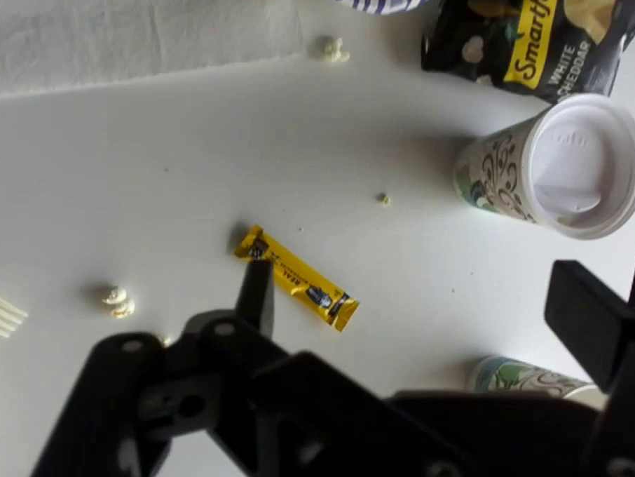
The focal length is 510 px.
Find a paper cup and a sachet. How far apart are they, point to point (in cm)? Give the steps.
Paper cup: pixel (519, 376), depth ≈ 40.7 cm
Sachet: pixel (309, 287), depth ≈ 40.6 cm
Gap in the image plane ≈ 18.1 cm
Depth gap = 40.7 − 40.6 = 0.1 cm
Distance = √(gap in the image plane² + depth gap²) = √(18.1² + 0.1²) = 18.1 cm
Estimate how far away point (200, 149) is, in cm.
39.2
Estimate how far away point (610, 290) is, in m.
0.135
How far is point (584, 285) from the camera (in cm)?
13.9
